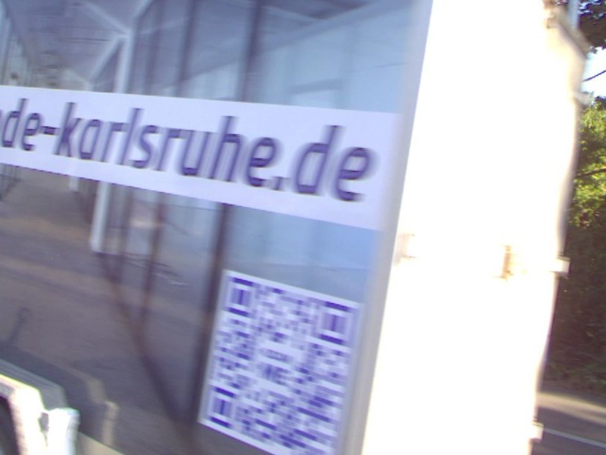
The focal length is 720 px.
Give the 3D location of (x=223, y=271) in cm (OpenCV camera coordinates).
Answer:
(-28, 15, 251)

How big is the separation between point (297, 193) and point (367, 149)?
0.89 feet

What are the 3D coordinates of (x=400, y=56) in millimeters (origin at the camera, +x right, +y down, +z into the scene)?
(300, -509, 2244)

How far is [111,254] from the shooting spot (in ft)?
9.21

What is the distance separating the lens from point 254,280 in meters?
2.44

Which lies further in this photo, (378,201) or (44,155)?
(44,155)

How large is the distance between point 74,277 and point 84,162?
1.51 feet

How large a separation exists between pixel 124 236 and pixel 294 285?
2.59ft

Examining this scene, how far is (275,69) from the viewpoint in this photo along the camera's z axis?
8.08 feet

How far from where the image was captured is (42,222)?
3.06 m

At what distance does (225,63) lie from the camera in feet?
8.45

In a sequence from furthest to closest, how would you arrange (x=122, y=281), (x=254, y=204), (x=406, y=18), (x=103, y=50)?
1. (x=103, y=50)
2. (x=122, y=281)
3. (x=254, y=204)
4. (x=406, y=18)

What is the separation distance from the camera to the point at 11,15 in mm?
3243

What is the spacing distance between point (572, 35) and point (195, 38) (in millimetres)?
1814

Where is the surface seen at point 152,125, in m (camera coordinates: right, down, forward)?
(-0.57, -0.37, 2.66)

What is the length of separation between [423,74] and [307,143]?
0.44 meters

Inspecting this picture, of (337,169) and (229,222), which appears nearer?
(337,169)

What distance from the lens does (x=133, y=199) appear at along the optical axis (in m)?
2.76

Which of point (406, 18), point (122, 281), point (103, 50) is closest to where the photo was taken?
point (406, 18)

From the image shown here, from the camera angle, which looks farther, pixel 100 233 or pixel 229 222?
pixel 100 233

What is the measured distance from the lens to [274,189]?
7.89ft

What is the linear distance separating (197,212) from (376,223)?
2.31 feet

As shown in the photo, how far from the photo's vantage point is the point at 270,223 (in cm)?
245
